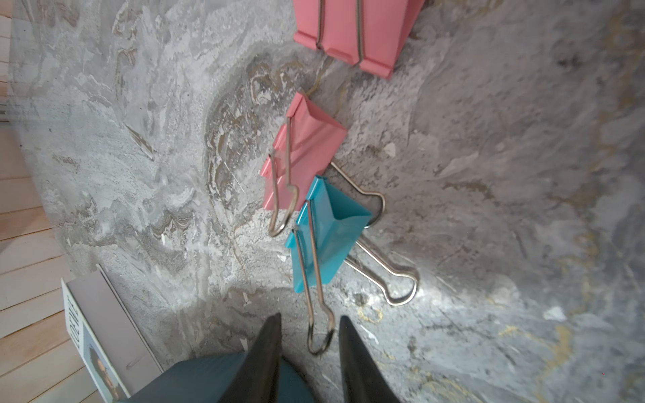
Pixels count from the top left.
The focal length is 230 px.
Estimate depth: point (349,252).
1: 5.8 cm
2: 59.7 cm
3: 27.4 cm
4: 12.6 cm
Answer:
4
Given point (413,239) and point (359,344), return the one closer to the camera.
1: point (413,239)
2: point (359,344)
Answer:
2
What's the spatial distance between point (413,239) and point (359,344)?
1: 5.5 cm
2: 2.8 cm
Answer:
1
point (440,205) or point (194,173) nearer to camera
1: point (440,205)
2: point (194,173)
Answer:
1
